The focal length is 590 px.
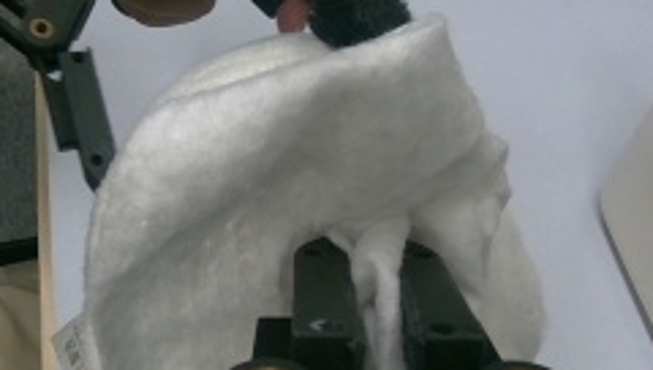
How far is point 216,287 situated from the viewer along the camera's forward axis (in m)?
0.103

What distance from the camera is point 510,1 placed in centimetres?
48.3

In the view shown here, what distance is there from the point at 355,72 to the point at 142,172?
1.40 inches

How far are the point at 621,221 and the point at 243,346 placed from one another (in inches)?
11.36

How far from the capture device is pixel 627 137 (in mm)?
400

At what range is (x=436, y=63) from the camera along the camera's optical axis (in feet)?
0.311

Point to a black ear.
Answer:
(357,9)

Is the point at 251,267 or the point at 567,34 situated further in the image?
the point at 567,34

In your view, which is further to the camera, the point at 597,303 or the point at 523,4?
the point at 523,4

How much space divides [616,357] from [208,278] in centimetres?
27.7

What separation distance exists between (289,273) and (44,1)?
0.110 meters

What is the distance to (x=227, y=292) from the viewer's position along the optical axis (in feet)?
0.342

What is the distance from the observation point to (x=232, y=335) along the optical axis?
4.22 inches

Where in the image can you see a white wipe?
(270,189)

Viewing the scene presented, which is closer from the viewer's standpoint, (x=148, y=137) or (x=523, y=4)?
(x=148, y=137)

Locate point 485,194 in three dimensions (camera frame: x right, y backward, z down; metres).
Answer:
(0.031, -0.119, 0.002)

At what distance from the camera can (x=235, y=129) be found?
9.0 centimetres

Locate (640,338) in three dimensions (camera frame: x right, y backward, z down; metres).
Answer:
(0.167, -0.314, 0.082)

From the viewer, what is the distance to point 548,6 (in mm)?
479
